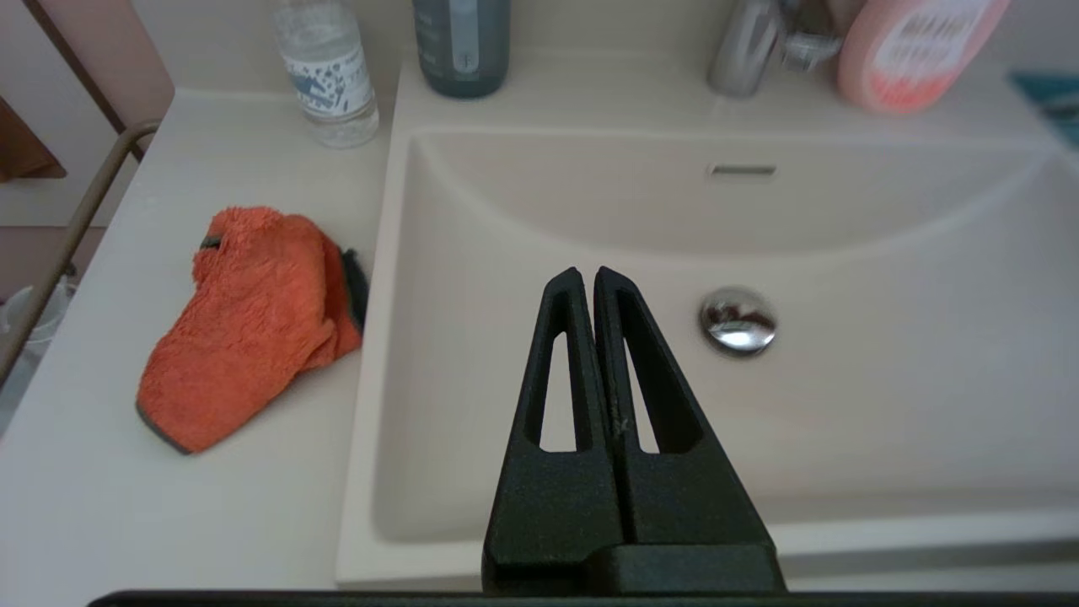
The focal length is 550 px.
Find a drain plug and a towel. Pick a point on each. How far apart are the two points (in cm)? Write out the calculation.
Drain plug: at (738, 318), depth ≈ 50.0 cm
Towel: at (253, 325), depth ≈ 33.7 cm
Difference in the image plane ≈ 35.8 cm
Depth difference = 50.0 - 33.7 = 16.3 cm
Total distance = √(difference in the image plane² + depth difference²) = √(35.8² + 16.3²) = 39.3 cm
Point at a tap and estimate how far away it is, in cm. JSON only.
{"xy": [745, 45], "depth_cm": 46.6}
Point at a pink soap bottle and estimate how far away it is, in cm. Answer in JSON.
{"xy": [915, 45], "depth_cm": 44.6}
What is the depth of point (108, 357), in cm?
37.1
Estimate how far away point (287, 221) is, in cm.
36.3
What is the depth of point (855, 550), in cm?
28.8
